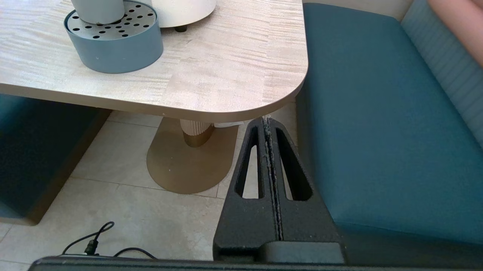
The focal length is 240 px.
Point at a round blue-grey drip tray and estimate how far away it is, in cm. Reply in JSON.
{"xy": [118, 46], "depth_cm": 30.9}
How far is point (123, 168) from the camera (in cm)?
104.2
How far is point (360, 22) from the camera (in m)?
1.139
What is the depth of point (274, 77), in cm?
37.3
